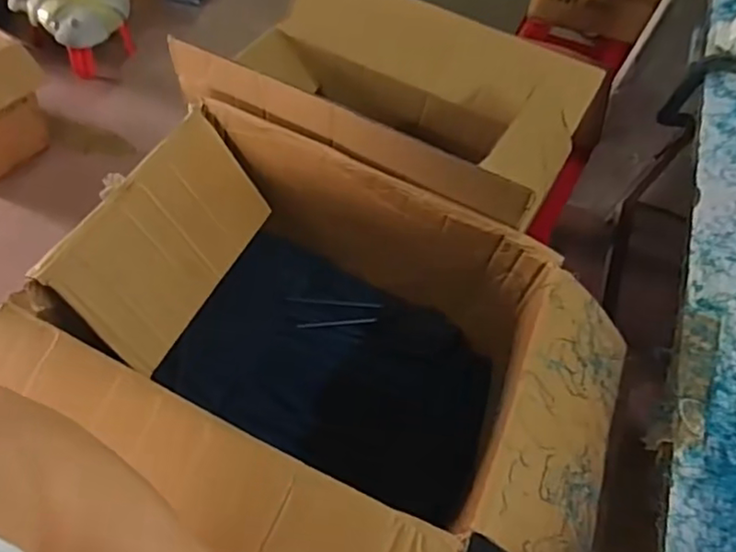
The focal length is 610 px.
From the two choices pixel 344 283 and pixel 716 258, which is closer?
pixel 716 258

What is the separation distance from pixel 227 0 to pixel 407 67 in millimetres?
1528

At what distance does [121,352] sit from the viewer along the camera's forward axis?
0.704m

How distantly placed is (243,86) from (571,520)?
2.231 ft

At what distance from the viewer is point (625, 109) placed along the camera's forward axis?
5.986 feet

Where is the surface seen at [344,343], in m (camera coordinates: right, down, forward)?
(-0.038, 0.100, 0.879)

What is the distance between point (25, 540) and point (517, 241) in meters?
0.688

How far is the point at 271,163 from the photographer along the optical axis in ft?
2.958

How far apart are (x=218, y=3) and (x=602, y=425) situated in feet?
6.975

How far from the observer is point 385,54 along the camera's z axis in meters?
1.106

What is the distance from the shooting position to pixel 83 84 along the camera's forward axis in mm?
1968

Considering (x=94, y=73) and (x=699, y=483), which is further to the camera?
(x=94, y=73)

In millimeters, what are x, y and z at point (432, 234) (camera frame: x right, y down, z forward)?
(83, -55, 873)

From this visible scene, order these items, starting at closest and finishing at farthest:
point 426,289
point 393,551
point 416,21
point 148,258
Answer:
1. point 393,551
2. point 148,258
3. point 426,289
4. point 416,21

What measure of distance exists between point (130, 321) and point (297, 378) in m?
0.251

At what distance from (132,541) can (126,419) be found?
1.071 feet

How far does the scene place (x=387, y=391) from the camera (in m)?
0.886

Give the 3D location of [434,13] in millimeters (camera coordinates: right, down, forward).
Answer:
(102, -437, 1084)

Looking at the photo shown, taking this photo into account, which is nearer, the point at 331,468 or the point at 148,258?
the point at 148,258

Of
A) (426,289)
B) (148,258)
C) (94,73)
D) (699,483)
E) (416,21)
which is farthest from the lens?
(94,73)

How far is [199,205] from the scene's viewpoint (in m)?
0.845

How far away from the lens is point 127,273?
2.393 ft

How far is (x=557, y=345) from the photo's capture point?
0.725 meters
